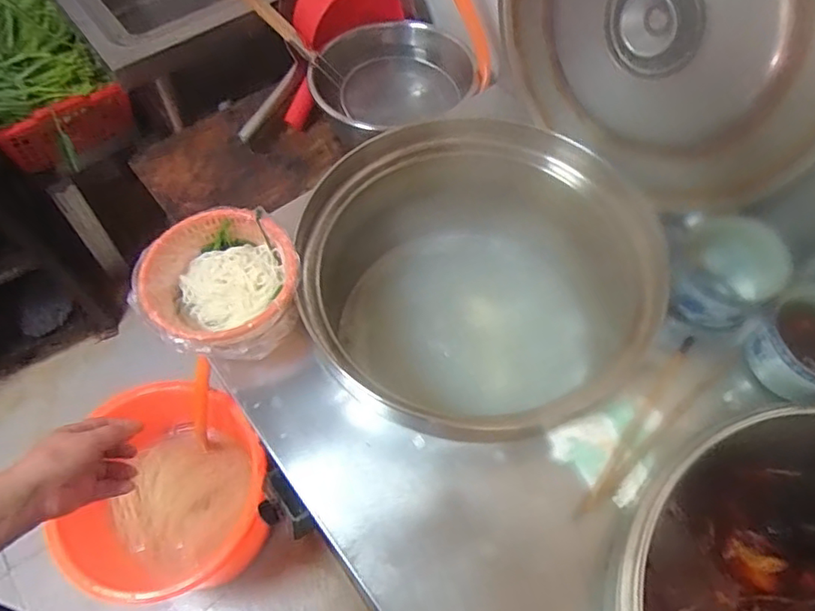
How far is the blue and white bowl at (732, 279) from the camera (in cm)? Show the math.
Opposite edges: (672, 272), (793, 272)
Physical size ≈ 14.3 cm
Size in the image = 793 - 672 = 121 px
Focal length ≈ 590 px
Distance from the camera = focal length · physical size / size in the image = 590 · 14.3 / 121 = 69.7 cm
